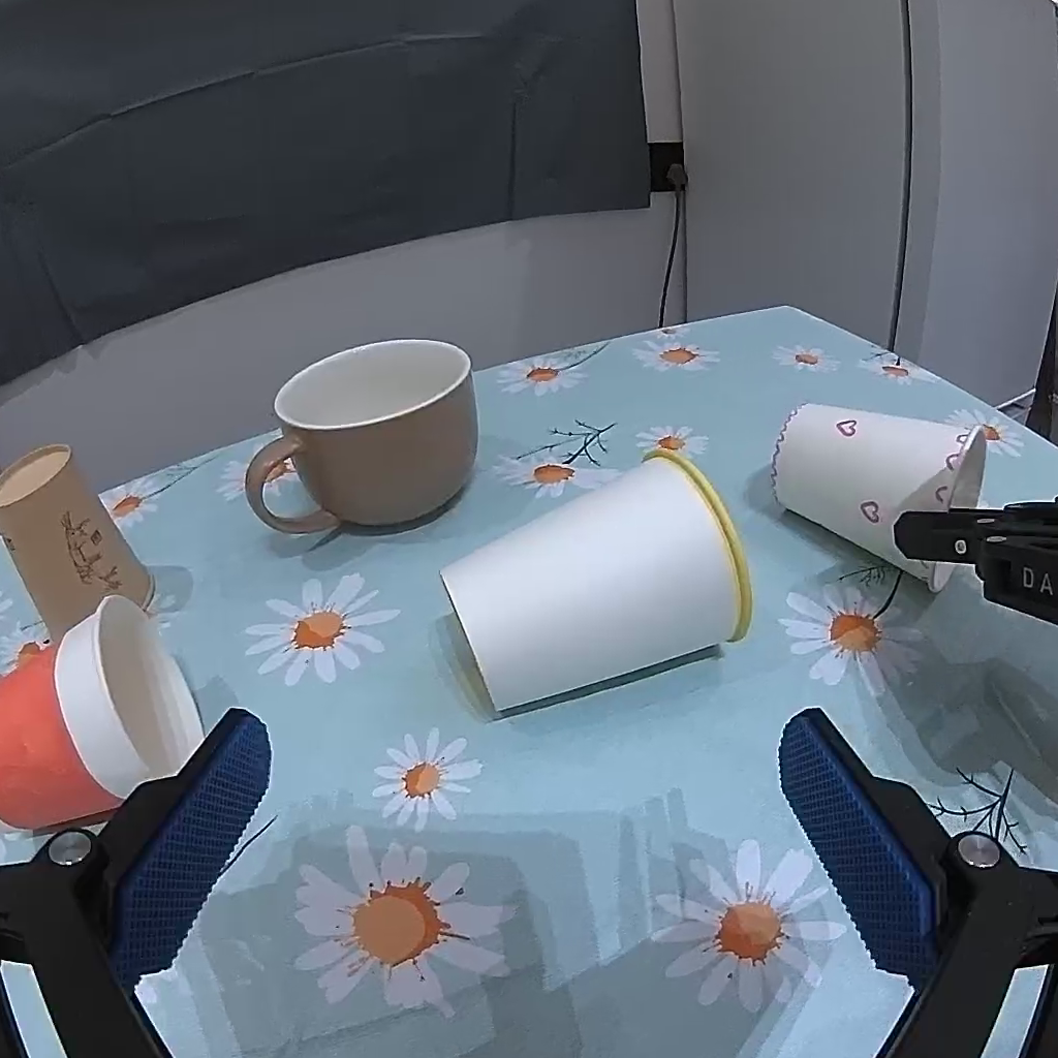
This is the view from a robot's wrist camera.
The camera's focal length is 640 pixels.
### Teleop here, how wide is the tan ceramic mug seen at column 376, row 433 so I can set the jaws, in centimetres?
I'd estimate 9 cm.

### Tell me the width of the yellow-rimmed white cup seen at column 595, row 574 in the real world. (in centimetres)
7 cm or so.

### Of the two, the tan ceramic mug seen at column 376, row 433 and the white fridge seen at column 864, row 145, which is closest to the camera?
The tan ceramic mug is closest.

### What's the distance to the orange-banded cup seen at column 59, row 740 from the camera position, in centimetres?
Roughly 15 cm.

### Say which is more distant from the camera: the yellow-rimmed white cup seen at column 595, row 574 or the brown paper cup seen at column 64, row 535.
the brown paper cup

